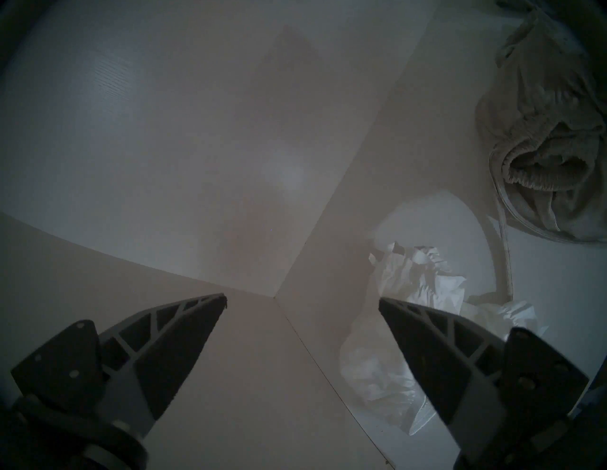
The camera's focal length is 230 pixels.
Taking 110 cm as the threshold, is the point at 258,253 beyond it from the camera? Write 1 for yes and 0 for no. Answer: 0
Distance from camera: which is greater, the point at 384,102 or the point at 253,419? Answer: point at 384,102
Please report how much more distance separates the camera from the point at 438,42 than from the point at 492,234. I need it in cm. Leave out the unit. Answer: 16.2
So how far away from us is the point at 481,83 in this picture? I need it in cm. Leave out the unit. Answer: 31.9
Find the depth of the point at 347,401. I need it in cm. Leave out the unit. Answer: 32.4
